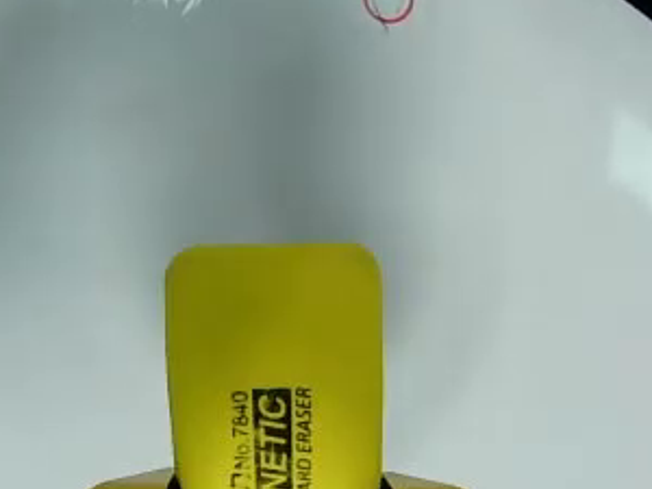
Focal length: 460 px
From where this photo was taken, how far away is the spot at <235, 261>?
9.8 centimetres
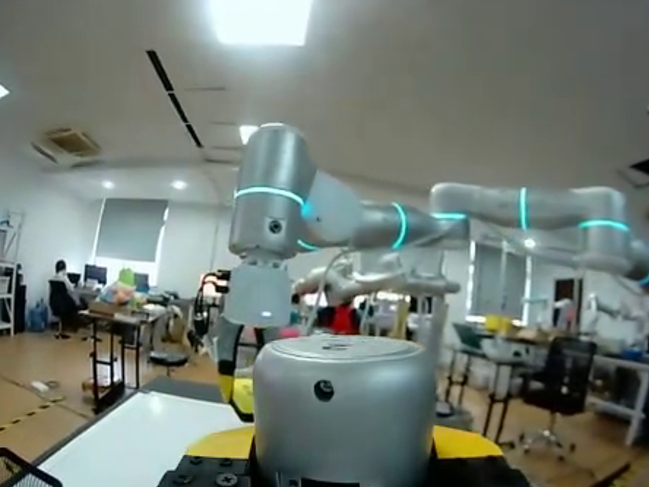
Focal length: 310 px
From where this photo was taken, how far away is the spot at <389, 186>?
424.8 centimetres
